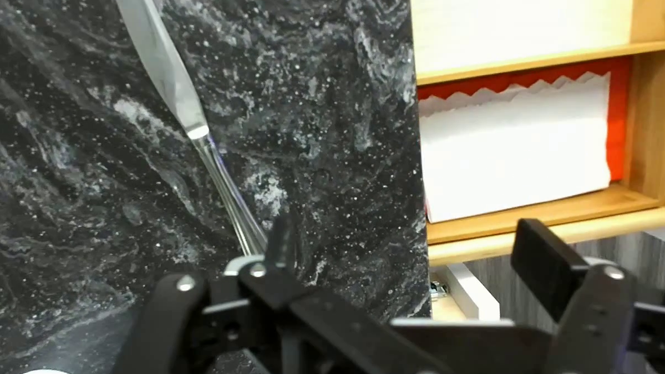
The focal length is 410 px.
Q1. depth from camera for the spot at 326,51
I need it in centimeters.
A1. Roughly 24.1 centimeters.

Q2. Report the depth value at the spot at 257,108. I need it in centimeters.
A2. Estimated at 24.6 centimeters.

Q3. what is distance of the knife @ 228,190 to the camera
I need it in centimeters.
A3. 25.4 centimeters.

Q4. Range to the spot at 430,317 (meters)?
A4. The depth is 0.300 meters.

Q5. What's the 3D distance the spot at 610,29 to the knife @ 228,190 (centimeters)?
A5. Estimated: 40.1 centimeters.

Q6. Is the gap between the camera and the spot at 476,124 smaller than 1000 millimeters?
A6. yes

